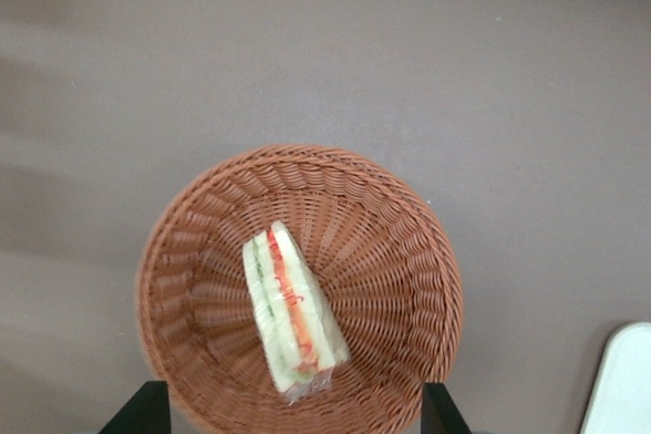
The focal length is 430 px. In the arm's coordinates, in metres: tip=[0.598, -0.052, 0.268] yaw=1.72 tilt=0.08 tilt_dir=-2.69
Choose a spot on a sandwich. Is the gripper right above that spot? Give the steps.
Sandwich: pixel (292, 313)
Going straight down, the gripper lands at: (321, 293)
Offset right in the image ≈ -0.022 m
Offset up in the image ≈ -0.012 m
Image right, in the arm's axes = (cos(yaw), sin(yaw)) = (cos(1.72), sin(1.72)) = (-0.149, 0.989)
Image up, in the arm's axes = (-sin(yaw), cos(yaw)) = (-0.989, -0.149)
Move = offset right · image right + offset up · image up = -0.022 · (-0.149, 0.989) + (-0.012) · (-0.989, -0.149) = (0.015, -0.020) m
Goal = tip + move = (0.598, -0.052) + (0.015, -0.020) = (0.613, -0.072) m
Length of the move = √(0.015² + (-0.020)²) = 0.025 m
Lined up (within 0.02 m)? 0.025 ≥ 0.02, so no
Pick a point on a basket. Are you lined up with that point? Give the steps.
Basket: pixel (405, 268)
Going straight down, the gripper lands at: (321, 293)
Offset right in the image ≈ 0.080 m
Offset up in the image ≈ 0.012 m
Image right, in the arm's axes = (cos(yaw), sin(yaw)) = (cos(1.72), sin(1.72)) = (-0.149, 0.989)
Image up, in the arm's axes = (-sin(yaw), cos(yaw)) = (-0.989, -0.149)
Move = offset right · image right + offset up · image up = 0.080 · (-0.149, 0.989) + 0.012 · (-0.989, -0.149) = (-0.024, 0.077) m
Goal = tip + move = (0.598, -0.052) + (-0.024, 0.077) = (0.574, 0.025) m
Length of the move = √((-0.024)² + 0.077²) = 0.081 m
Lined up (within 0.02 m)? 0.081 ≥ 0.02, so no
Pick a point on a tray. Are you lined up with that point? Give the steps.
Tray: pixel (638, 417)
Going straight down, the gripper lands at: (321, 293)
Offset right in the image ≈ 0.322 m
Offset up in the image ≈ -0.149 m
Image right, in the arm's axes = (cos(yaw), sin(yaw)) = (cos(1.72), sin(1.72)) = (-0.149, 0.989)
Image up, in the arm's axes = (-sin(yaw), cos(yaw)) = (-0.989, -0.149)
Move = offset right · image right + offset up · image up = 0.322 · (-0.149, 0.989) + (-0.149) · (-0.989, -0.149) = (0.099, 0.341) m
Goal = tip + move = (0.598, -0.052) + (0.099, 0.341) = (0.697, 0.289) m
Length of the move = √(0.099² + 0.341²) = 0.355 m
Lined up (within 0.02 m)? 0.355 ≥ 0.02, so no
